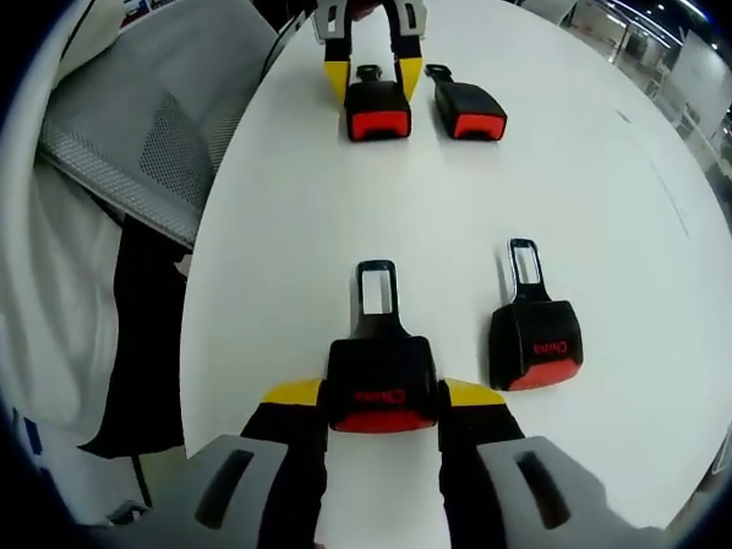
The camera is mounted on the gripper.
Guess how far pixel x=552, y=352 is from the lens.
It's roughly 10.2 cm from the lens.

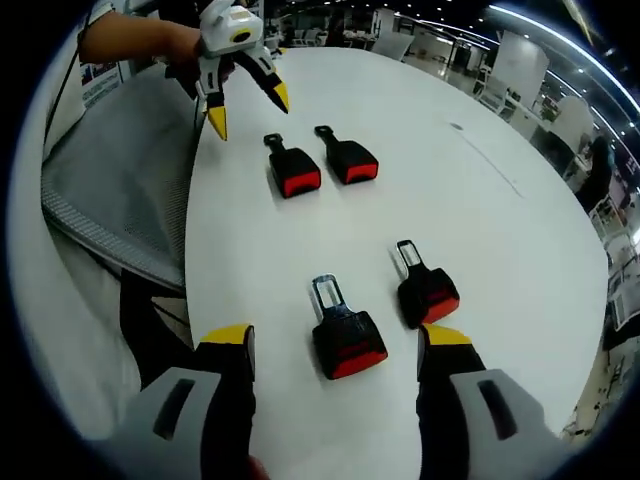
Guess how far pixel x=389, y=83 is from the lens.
It's roughly 55.7 cm from the lens.

